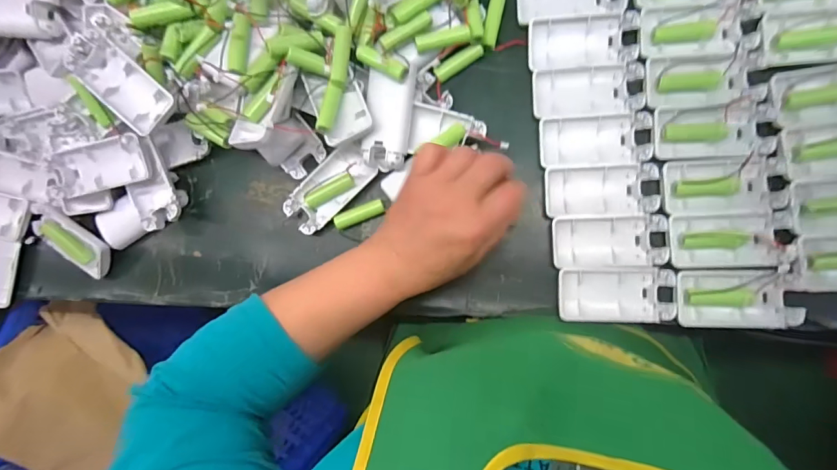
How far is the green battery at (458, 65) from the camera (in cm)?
39.6
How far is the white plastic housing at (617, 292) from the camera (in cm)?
36.8
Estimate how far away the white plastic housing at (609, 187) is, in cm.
37.3
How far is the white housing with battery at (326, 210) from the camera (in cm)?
40.5
